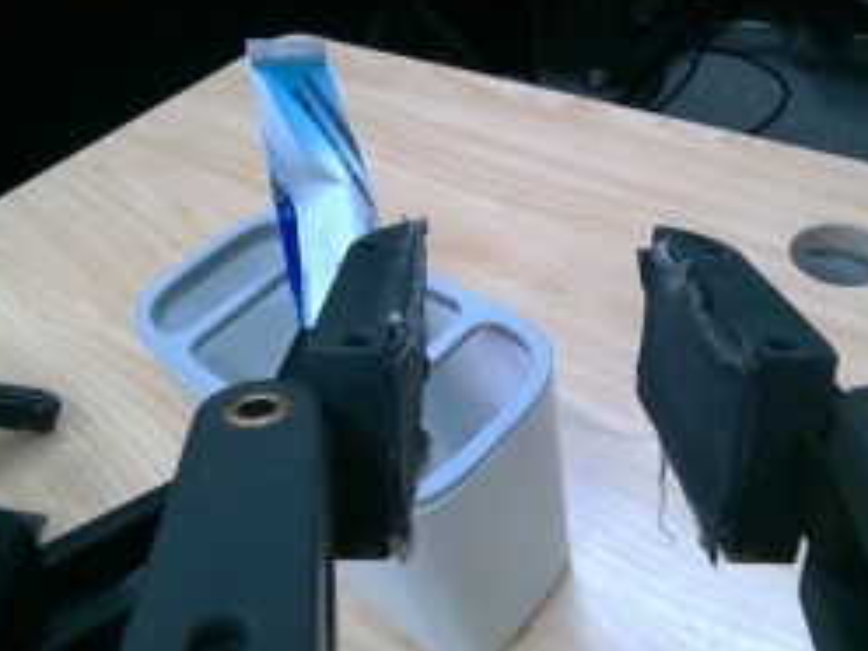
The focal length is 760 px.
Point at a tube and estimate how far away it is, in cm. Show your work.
Pixel: (313, 173)
Opposite edges: (270, 185), (363, 167)
Apparent span = √((363 − 270)² + (185 − 167)²) = 95 px
Real span ≈ 3.1 cm
Distance = focal length × real span / apparent span = 760 × 3.1 / 95 = 24.8 cm
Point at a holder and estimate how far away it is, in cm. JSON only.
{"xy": [477, 540], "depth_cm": 21.9}
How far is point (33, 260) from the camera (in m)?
0.507
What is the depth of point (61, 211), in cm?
54.7
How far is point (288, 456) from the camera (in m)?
0.064
